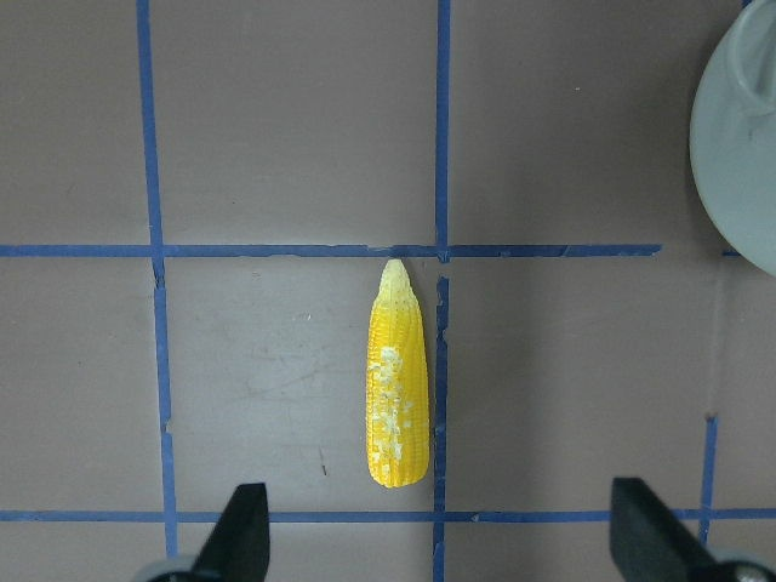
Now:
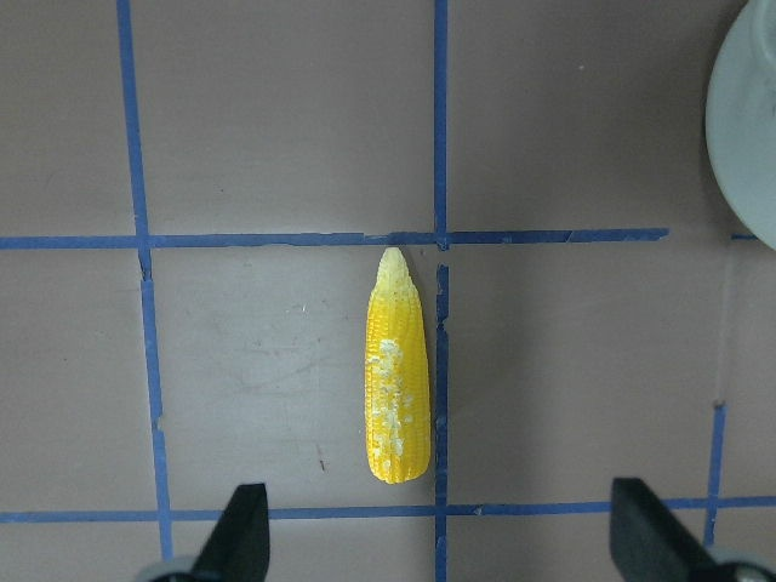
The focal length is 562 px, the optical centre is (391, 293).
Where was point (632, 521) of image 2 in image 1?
on the gripper
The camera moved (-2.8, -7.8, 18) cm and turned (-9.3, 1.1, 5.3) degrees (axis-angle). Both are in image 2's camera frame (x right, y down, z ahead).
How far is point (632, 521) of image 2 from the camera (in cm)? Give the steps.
Same point in image 1: it moves with the camera, so can't triangulate
Depth by eye ~ 13.3 cm
